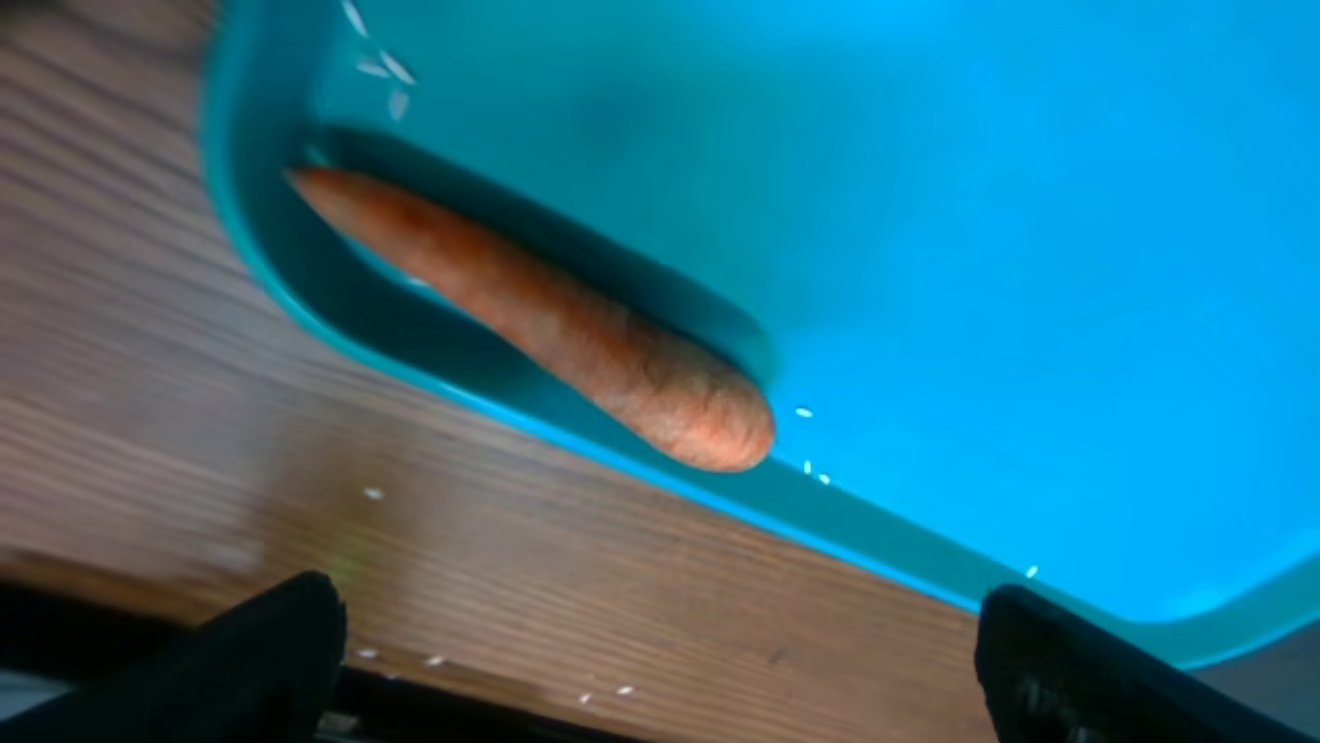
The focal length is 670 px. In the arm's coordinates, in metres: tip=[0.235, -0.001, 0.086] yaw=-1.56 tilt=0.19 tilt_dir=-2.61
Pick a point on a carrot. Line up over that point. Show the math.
Carrot: pixel (644, 372)
Going straight down, the gripper lands at: (628, 321)
Error right in the picture ≈ 0.003 m
Error up in the picture ≈ -0.010 m
Picture right, in the arm's axes = (cos(yaw), sin(yaw)) = (cos(-1.56), sin(-1.56)) = (0.011, -1.000)
Picture up, in the arm's axes = (-sin(yaw), cos(yaw)) = (1.000, 0.011)
Move = error right × picture right + error up × picture up = 0.003 × (0.011, -1.000) + (-0.010) × (1.000, 0.011) = (-0.010, -0.003) m
Goal = tip + move = (0.235, -0.001) + (-0.010, -0.003) = (0.225, -0.004) m
Length of the move = √((-0.010)² + (-0.003)²) = 0.010 m
Lined up to begin with (within 0.02 m)? 0.010 < 0.02, so yes
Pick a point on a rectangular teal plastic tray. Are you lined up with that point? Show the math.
Rectangular teal plastic tray: pixel (955, 203)
Going straight down, the gripper lands at: (628, 321)
Error right in the picture ≈ 0.081 m
Error up in the picture ≈ 0.022 m
Picture right, in the arm's axes = (cos(yaw), sin(yaw)) = (cos(-1.56), sin(-1.56)) = (0.011, -1.000)
Picture up, in the arm's axes = (-sin(yaw), cos(yaw)) = (1.000, 0.011)
Move = error right × picture right + error up × picture up = 0.081 × (0.011, -1.000) + 0.022 × (1.000, 0.011) = (0.023, -0.081) m
Goal = tip + move = (0.235, -0.001) + (0.023, -0.081) = (0.258, -0.082) m
Length of the move = √(0.023² + (-0.081)²) = 0.084 m
Lined up (within 0.02 m)? 0.084 ≥ 0.02, so no
